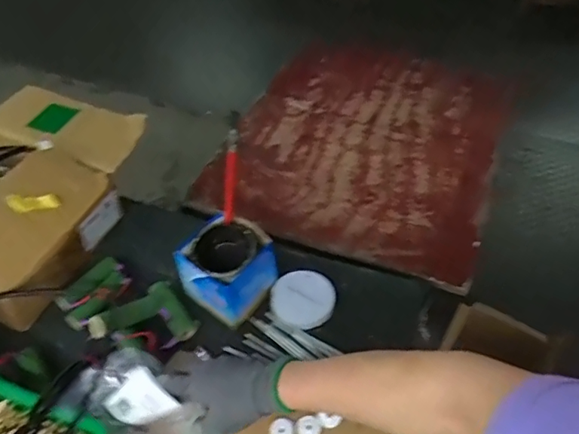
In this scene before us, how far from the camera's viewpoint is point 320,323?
69.5cm

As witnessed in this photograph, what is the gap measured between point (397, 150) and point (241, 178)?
0.30 meters

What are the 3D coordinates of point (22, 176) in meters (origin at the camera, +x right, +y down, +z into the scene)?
(-0.376, -0.057, 0.725)

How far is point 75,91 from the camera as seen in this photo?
2038mm

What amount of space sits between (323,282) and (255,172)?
10.66 inches

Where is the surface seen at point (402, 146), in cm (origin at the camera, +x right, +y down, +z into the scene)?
(21.3, -13.3, 97.1)

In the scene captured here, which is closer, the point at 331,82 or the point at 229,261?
the point at 229,261

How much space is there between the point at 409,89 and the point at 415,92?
1.8 cm

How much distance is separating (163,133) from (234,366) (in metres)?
1.50

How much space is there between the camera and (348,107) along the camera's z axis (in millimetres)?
1078

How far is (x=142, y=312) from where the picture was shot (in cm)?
68.7

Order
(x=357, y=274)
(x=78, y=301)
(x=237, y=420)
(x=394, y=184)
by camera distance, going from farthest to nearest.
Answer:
(x=394, y=184) > (x=357, y=274) > (x=78, y=301) > (x=237, y=420)

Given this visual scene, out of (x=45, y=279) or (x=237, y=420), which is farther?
(x=45, y=279)

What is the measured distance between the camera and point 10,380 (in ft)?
1.92

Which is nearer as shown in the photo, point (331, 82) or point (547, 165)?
point (331, 82)

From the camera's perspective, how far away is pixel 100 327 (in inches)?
24.99

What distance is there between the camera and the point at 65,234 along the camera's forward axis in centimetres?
72.1

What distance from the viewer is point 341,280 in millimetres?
752

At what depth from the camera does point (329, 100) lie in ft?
3.55

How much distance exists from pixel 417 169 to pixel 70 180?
0.58 meters

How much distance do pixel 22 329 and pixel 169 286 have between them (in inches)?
8.00

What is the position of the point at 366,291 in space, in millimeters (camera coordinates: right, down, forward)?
(111, 108, 740)

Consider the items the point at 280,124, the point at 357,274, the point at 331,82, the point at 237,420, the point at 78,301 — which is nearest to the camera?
the point at 237,420
